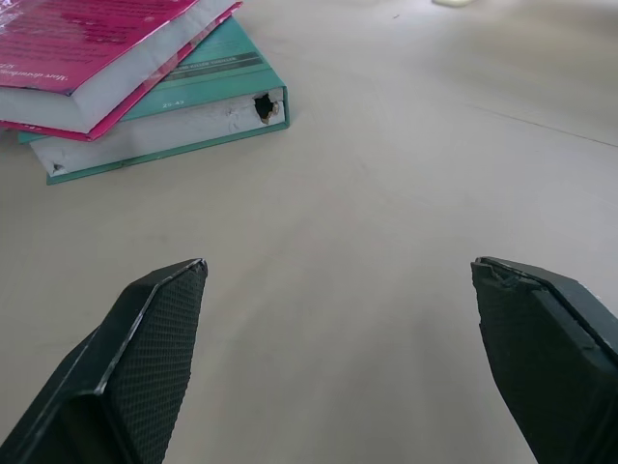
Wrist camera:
Of the spot at pixel (203,166) and the spot at pixel (373,238), the more distant from the viewpoint is the spot at pixel (203,166).
In camera coordinates, the spot at pixel (23,102) has a depth of 201 millimeters.
Of the spot at pixel (589,331) and the spot at pixel (237,127), the one with the larger depth is the spot at pixel (237,127).
Seen from the camera, the spot at pixel (525,290) lies at a depth of 74 millimeters.
